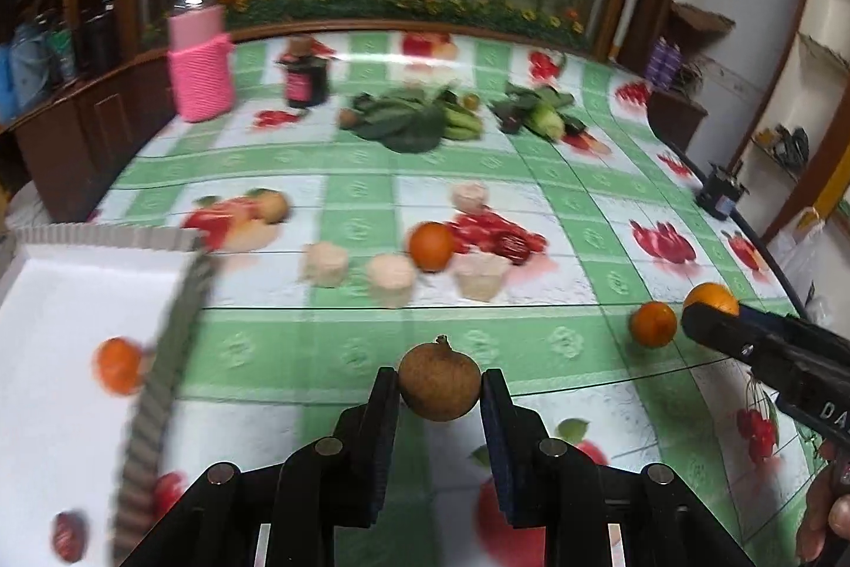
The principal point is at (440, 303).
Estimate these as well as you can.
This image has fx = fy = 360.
Question: Give the 3D coordinates of the pale cups relative to the camera origin, in m, with the axis convention x right, y down, z forward.
Answer: (-0.027, -0.011, 0.202)

